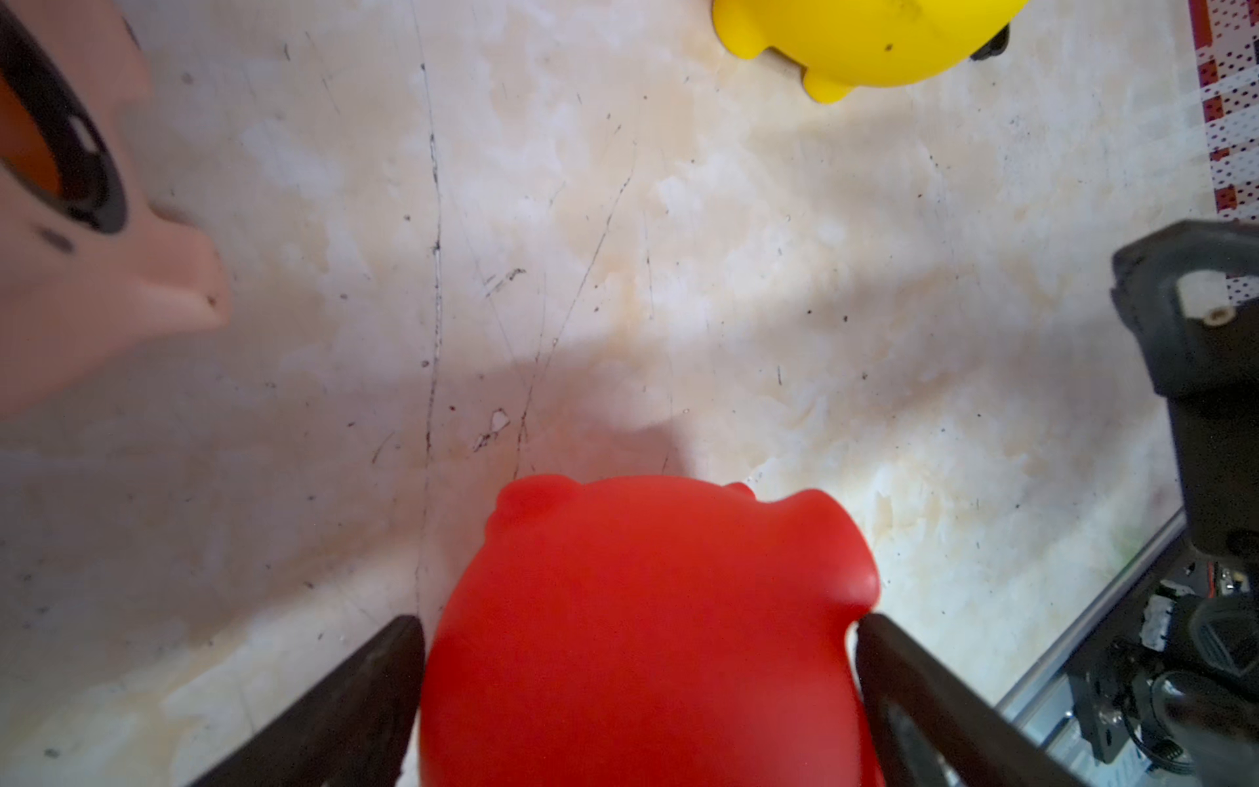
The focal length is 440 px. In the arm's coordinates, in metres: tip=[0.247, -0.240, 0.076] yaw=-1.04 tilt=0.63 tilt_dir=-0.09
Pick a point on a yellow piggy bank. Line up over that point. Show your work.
Yellow piggy bank: at (859, 42)
Going straight down, the gripper lands at: (636, 639)
Gap right in the image ≈ 0.096 m
Gap up in the image ≈ 0.168 m
Image right, in the arm's axes = (cos(yaw), sin(yaw)) = (cos(-1.04), sin(-1.04)) = (0.506, -0.862)
Image up, in the arm's axes = (-sin(yaw), cos(yaw)) = (0.862, 0.506)
Move = gap right · image right + gap up · image up = 0.096 · (0.506, -0.862) + 0.168 · (0.862, 0.506) = (0.193, 0.002) m
Goal = tip + move = (0.247, -0.240) + (0.193, 0.002) = (0.440, -0.238) m
Length of the move = √(0.193² + 0.002²) = 0.193 m
Lined up before the move (within 0.02 m)? 0.193 ≥ 0.02, so no
